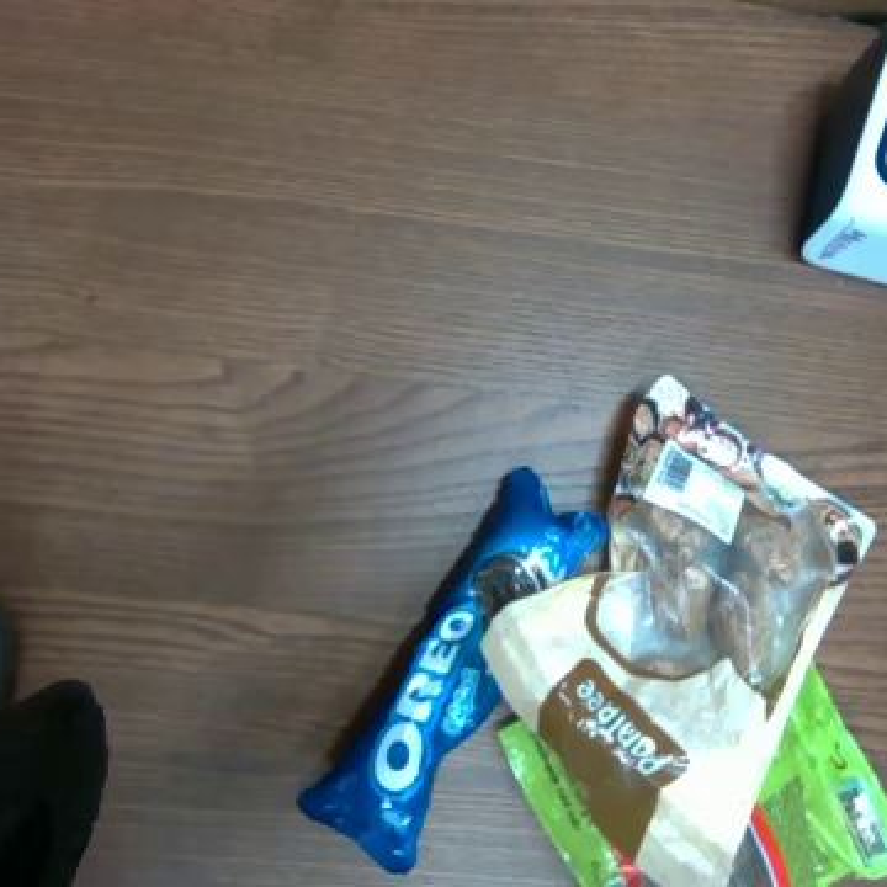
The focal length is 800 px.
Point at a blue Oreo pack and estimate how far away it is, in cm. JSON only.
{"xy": [538, 543], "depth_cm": 38.8}
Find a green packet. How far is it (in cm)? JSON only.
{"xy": [821, 836], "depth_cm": 40.3}
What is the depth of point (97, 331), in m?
0.409
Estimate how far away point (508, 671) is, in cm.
37.2
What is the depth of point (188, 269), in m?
0.418
